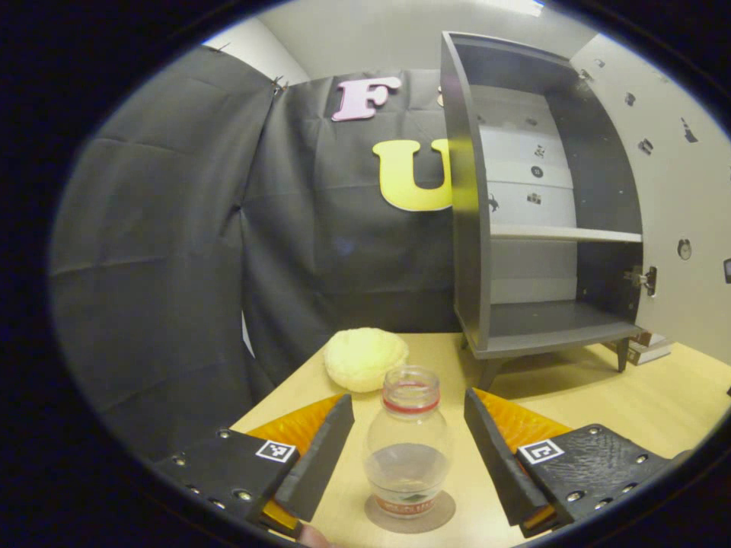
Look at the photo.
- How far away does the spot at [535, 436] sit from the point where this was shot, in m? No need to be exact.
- 0.06 meters
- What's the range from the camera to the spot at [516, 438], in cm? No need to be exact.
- 7 centimeters
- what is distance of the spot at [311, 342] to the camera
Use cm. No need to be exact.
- 82 centimeters
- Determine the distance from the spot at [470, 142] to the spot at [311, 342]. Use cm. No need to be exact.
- 81 centimeters
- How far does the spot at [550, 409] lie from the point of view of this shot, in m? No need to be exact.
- 0.27 meters
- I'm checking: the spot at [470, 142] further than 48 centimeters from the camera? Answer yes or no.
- no
